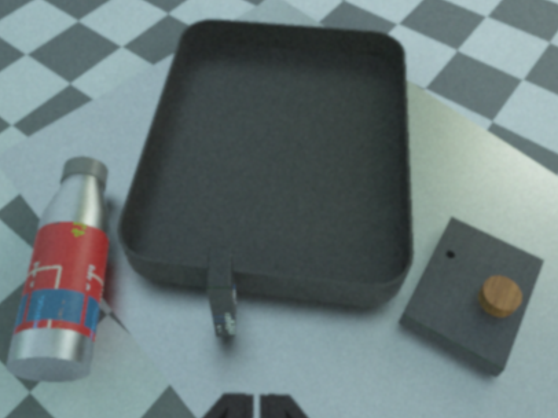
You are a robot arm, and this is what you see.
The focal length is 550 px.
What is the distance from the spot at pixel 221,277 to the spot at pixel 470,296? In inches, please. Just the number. 6.1
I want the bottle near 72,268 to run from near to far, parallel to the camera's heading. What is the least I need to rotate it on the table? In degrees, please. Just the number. 5
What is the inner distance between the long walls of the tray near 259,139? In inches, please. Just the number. 7.0
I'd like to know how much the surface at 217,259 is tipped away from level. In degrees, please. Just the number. 0
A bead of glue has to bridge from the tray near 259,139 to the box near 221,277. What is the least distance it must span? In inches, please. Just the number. 0.2
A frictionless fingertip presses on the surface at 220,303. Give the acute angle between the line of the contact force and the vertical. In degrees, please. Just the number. 90
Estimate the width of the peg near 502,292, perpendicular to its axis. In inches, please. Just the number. 0.8
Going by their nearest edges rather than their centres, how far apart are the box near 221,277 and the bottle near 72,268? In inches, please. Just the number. 2.6
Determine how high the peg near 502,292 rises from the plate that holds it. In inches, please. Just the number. 0.4
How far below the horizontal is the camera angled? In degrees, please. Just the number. 57
